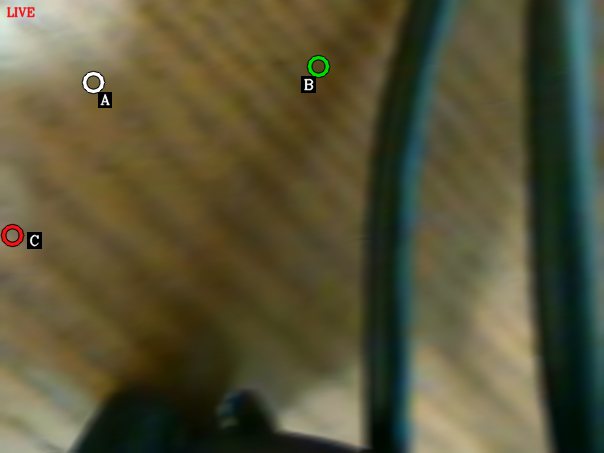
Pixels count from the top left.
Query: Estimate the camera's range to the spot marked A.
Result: 3.0 in
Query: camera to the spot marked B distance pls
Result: 3.4 in
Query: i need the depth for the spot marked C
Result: 3.2 in
